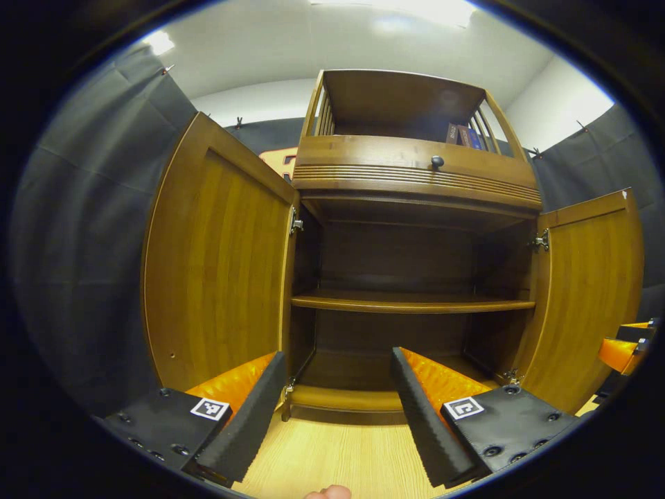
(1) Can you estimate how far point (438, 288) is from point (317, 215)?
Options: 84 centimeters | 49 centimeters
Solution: 49 centimeters
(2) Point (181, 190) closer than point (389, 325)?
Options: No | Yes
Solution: Yes
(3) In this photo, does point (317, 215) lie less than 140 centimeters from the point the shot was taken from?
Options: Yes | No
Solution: Yes
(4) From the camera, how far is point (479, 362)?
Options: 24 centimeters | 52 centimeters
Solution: 52 centimeters
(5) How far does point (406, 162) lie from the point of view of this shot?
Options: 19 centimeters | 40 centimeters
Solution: 40 centimeters
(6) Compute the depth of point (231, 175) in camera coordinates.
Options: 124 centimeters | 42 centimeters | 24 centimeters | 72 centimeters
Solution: 24 centimeters
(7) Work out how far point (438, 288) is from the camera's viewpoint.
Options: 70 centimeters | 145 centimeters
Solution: 70 centimeters
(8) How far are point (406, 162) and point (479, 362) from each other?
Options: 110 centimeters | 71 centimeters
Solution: 71 centimeters
